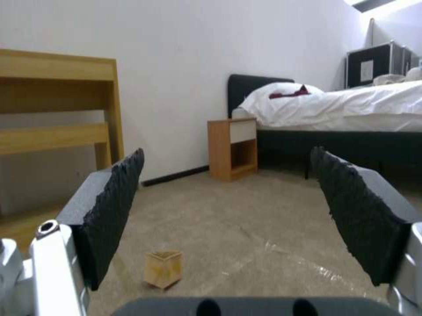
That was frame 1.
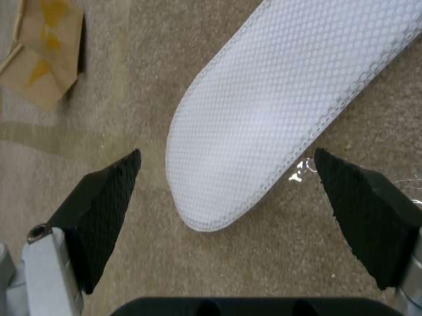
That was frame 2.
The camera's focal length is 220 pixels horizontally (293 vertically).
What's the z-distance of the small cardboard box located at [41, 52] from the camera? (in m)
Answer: ~0.32 m
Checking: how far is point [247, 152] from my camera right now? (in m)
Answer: ~0.19 m
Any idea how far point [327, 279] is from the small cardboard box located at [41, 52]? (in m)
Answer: ~0.42 m
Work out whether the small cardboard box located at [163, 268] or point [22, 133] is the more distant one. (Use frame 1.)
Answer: point [22, 133]
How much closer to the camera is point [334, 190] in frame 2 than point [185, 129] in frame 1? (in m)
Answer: 2.21 m
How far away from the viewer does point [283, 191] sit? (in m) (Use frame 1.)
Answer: ~1.67 m
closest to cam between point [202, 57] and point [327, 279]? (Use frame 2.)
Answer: point [327, 279]
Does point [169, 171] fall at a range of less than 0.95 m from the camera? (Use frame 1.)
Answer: no
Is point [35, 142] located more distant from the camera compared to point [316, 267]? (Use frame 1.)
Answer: yes
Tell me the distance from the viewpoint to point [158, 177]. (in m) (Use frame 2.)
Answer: ~0.25 m
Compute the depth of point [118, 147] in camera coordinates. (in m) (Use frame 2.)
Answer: ~0.30 m
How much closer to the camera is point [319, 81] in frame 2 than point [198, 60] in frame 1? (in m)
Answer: 2.19 m
